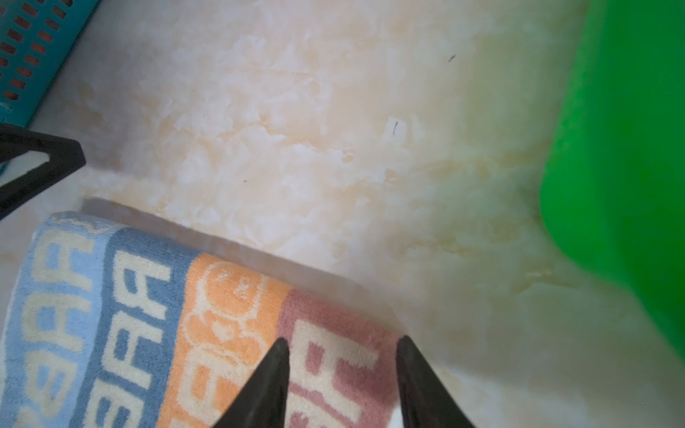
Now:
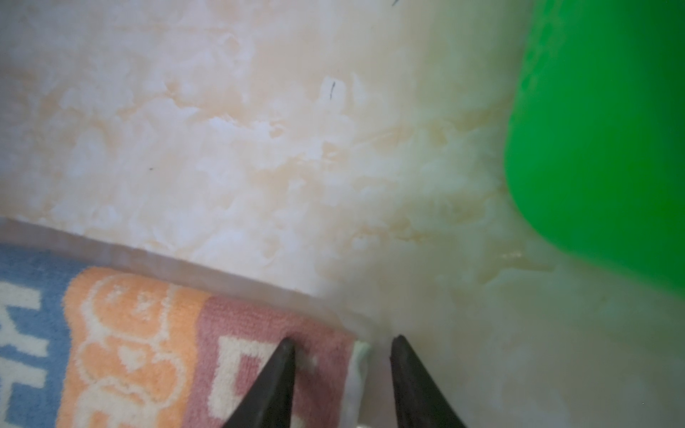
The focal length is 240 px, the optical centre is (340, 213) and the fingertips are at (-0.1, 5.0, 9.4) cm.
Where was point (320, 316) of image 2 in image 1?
[377, 308]
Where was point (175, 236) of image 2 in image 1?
[262, 235]
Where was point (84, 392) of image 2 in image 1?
[191, 351]
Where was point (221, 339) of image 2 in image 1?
[297, 322]
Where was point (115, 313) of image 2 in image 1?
[221, 290]
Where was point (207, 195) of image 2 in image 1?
[289, 205]
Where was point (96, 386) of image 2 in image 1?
[199, 348]
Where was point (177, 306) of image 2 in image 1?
[268, 290]
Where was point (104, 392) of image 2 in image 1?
[206, 353]
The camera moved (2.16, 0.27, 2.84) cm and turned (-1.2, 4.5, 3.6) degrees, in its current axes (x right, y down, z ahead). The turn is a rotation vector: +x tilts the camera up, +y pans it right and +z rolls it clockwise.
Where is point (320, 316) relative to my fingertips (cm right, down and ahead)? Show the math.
Match in image 1: (377, 308)
Lens distortion: small
Without the rotation = (377, 308) rotated by (1.2, -4.5, -3.6) degrees = (363, 299)
Shift in x = 363 - 320 = 43 px
Pixels from centre = 363 - 340 = 23 px
Depth = (focal length * move right - pixels from centre * move ahead) / shift = (240 * 2.16 - 23 * 2.84) / 43 = (518.4 - 65.32) / 43 = 453.08 / 43 = 10.5 cm
Right of the camera: about -0.9 cm
Down from the camera: about 4.2 cm
From the fingertips = (right, down, depth) - fingertips = (-0.9, 4.2, 10.5) - (-0.1, 5.0, 9.4) = (-0.8, -0.8, 1.1) cm
Is that point where the fingertips would close? maybe
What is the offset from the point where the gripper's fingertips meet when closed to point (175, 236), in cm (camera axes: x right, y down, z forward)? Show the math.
Match in image 1: (262, 235)
Lens distortion: small
Without the rotation = (262, 235) rotated by (1.2, -4.5, -3.6) degrees = (242, 236)
Shift in x = 242 - 175 = 67 px
Pixels from centre = 242 - 340 = -98 px
Depth = (focal length * move right - pixels from centre * move ahead) / shift = (240 * 2.16 - (-98) * 2.84) / 67 = (518.4 - (-278.32)) / 67 = 796.72 / 67 = 11.9 cm
Right of the camera = (x - centre x) * depth / focal length = (175 - 340) * 11.9 / 240 = -8.2 cm
Down from the camera = (y - centre y) * depth / focal length = (236 - 213) * 11.9 / 240 = 1.1 cm
From the fingertips = (right, down, depth) - fingertips = (-8.2, 1.1, 11.9) - (-0.1, 5.0, 9.4) = (-8.1, -3.9, 2.5) cm
Is that point where the fingertips would close? no
